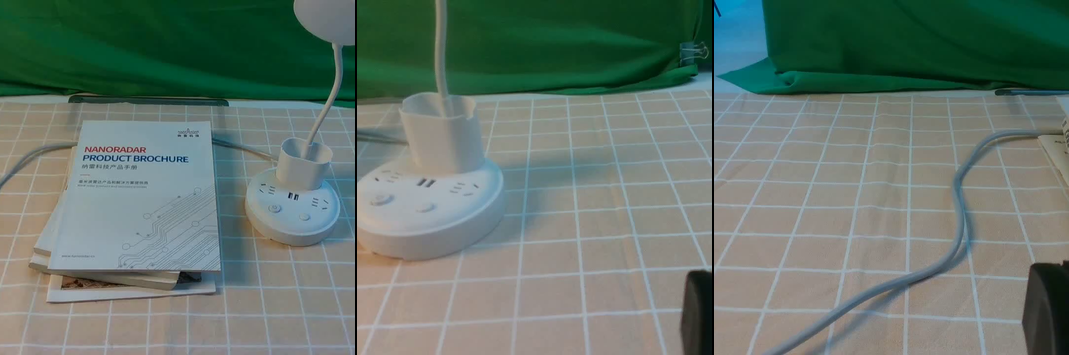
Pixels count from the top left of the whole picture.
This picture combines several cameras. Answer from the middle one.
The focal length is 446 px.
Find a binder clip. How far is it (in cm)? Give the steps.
Position in the image: (694, 50)
Opposite edges: (679, 54), (708, 53)
Size in the image = sqrt((708 - 679)^2 + (54 - 53)^2) = 29 px
Actual size ≈ 4.1 cm
Depth = focal length * actual size / size in the image = 446 * 4.1 / 29 = 63.1 cm
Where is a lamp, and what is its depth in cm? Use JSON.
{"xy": [424, 211], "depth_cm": 35.8}
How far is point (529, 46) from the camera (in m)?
0.609
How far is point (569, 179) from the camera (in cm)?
44.9
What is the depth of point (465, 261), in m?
0.355
